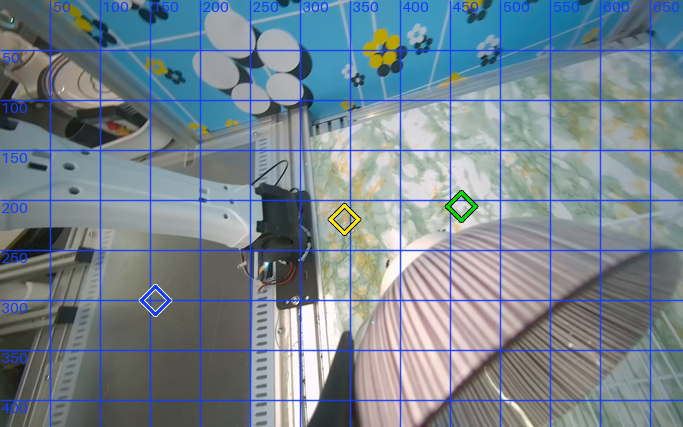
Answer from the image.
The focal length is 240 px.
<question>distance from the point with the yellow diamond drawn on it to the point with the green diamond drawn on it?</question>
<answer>20.8 cm</answer>
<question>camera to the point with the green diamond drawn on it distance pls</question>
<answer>41.8 cm</answer>
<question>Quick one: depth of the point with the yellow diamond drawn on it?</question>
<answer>44.8 cm</answer>
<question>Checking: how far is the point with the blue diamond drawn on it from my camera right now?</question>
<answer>45.2 cm</answer>
